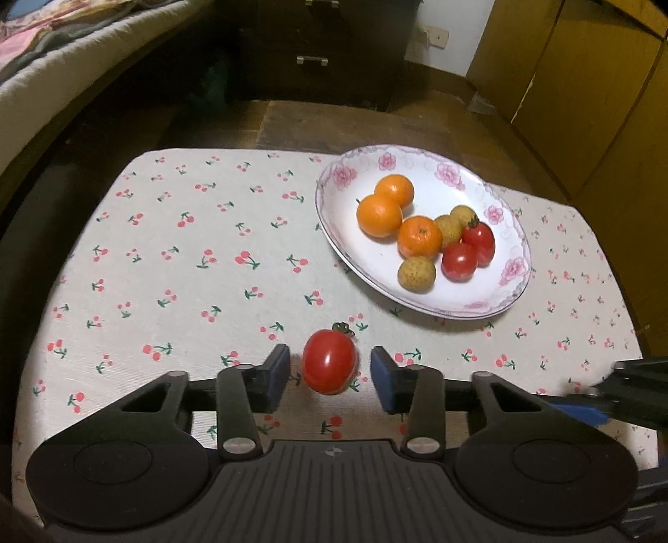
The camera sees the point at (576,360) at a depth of 8.3 inches.
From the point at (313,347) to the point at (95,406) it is 5.6 inches.
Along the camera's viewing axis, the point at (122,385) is 5.9 inches out.
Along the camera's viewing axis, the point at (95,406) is 5.4 inches out.
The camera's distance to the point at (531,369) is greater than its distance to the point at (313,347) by 2.2 inches.
